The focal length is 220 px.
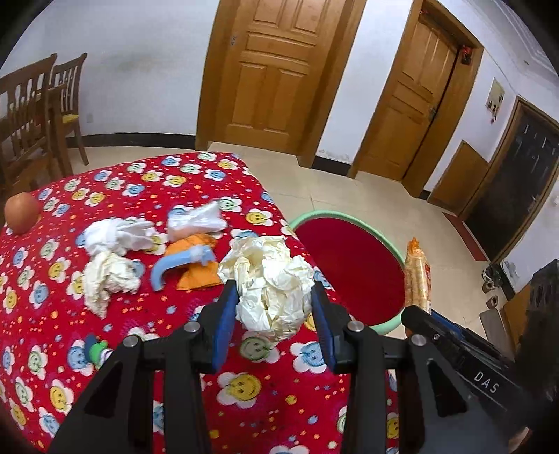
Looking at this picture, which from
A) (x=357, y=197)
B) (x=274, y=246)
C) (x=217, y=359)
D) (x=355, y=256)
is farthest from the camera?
(x=357, y=197)

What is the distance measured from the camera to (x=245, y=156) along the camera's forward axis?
1660 mm

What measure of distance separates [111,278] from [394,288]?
16.62 inches

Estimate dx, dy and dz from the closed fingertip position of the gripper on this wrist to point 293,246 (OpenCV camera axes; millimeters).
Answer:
(22, -15, 147)

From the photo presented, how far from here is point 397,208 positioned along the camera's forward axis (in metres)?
1.70

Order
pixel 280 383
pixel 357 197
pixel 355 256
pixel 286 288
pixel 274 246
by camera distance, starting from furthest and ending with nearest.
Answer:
pixel 357 197, pixel 355 256, pixel 280 383, pixel 274 246, pixel 286 288

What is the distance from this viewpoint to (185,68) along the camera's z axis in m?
1.10

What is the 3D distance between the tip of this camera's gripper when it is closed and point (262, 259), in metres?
0.03

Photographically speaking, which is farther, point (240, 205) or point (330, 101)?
point (330, 101)

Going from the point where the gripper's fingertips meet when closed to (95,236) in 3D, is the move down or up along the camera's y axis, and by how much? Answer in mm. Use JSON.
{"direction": "up", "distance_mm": 29}

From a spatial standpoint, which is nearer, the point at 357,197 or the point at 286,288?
the point at 286,288

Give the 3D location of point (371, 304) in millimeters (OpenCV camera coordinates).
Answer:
(199, 154, 404)

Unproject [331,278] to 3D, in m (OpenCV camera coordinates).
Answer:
(0.129, 0.112, 0.495)

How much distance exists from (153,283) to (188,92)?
5.262 feet

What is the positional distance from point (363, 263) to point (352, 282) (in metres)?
0.06

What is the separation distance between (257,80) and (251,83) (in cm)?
5.8

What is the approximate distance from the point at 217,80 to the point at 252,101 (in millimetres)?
347

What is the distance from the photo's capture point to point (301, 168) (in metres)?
1.72

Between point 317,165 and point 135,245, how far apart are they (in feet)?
5.69

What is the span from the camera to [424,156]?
1.83 meters

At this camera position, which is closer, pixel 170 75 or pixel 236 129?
pixel 170 75

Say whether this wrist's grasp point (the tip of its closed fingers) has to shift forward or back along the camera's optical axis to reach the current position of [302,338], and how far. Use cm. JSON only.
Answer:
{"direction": "forward", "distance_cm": 6.0}

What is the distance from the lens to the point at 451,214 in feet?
6.94

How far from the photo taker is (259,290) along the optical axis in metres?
0.11

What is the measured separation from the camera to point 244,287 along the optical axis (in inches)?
4.24

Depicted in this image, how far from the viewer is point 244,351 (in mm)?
170

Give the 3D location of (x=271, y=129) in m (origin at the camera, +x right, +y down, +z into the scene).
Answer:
(-0.044, -0.883, 1.710)
